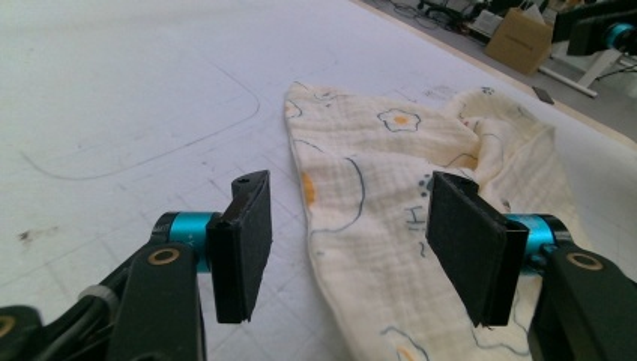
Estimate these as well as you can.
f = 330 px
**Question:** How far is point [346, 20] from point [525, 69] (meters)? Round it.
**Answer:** 2.79m

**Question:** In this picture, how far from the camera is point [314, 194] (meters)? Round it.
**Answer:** 0.19m

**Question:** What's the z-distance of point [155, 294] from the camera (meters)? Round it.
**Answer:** 0.05m

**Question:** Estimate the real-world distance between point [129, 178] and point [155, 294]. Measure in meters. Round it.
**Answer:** 0.14m

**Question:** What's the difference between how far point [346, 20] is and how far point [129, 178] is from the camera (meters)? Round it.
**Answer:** 0.27m

